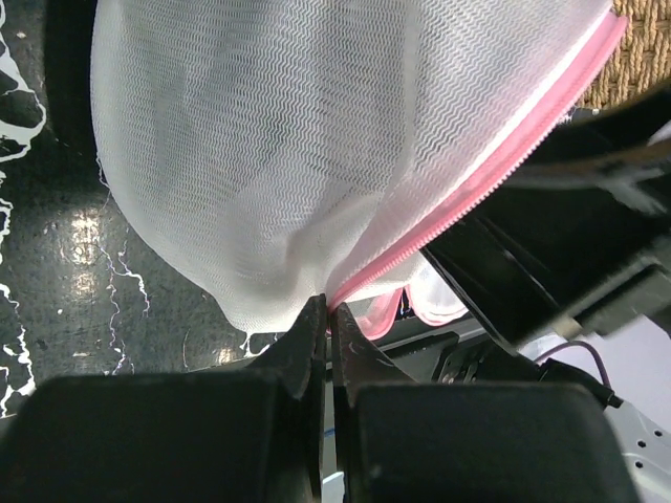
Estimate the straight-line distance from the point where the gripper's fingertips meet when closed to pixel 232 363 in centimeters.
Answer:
13.9

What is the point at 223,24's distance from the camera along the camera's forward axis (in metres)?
0.119

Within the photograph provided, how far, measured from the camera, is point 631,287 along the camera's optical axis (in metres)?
0.125

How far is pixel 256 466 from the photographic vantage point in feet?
0.100

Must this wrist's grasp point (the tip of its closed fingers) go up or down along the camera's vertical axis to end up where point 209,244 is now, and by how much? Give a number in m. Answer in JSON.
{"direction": "up", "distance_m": 0.023}

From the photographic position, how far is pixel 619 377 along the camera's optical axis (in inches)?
26.90

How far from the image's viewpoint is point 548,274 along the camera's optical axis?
0.134 m

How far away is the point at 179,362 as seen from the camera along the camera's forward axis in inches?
9.26

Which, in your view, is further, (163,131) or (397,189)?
(163,131)

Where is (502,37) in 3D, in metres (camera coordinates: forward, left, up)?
(0.092, -0.037, 0.049)

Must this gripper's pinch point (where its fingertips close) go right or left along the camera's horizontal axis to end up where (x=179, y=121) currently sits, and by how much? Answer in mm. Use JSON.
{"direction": "left", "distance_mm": 50}

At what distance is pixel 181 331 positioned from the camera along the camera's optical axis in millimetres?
227

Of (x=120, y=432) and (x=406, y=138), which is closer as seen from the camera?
(x=120, y=432)

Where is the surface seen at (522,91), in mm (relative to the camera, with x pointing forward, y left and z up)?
(91, -42, 37)

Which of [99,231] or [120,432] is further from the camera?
[99,231]

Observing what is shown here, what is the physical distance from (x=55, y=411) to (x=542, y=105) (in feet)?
0.337

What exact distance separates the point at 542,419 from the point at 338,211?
9.3 cm

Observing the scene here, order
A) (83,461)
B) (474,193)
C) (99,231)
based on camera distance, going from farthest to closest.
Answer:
(99,231), (474,193), (83,461)

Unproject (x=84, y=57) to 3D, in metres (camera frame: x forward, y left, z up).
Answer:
(0.153, 0.096, 0.075)

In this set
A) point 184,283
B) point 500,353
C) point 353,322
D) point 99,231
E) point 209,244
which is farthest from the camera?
point 500,353

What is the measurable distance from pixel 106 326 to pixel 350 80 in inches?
6.64

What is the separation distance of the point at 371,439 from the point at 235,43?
11.8cm

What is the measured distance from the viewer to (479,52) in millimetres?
93

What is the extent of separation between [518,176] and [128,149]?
0.134 meters

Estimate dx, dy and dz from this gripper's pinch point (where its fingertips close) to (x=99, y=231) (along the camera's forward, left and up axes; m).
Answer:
(0.031, 0.104, 0.030)

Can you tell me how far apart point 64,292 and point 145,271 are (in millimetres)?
35

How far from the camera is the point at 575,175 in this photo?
117mm
